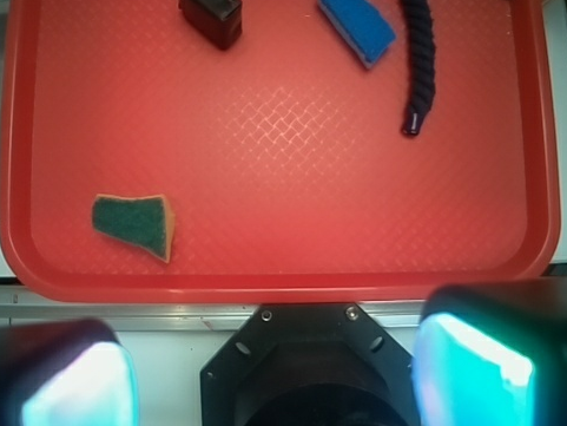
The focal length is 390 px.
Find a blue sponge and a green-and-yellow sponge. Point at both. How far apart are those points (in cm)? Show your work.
Blue sponge: pixel (354, 18), depth ≈ 28.3 cm
Green-and-yellow sponge: pixel (134, 223), depth ≈ 26.7 cm
Difference across the image ≈ 21.6 cm
Depth difference = 28.3 - 26.7 = 1.6 cm
Distance = √(difference across the image² + depth difference²) = √(21.6² + 1.6²) = 21.7 cm
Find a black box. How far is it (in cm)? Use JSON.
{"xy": [206, 4], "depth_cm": 25.1}
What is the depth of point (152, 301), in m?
0.27
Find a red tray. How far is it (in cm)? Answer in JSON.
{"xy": [275, 151], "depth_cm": 28.7}
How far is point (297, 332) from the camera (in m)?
0.25
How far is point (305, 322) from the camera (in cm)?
25.8
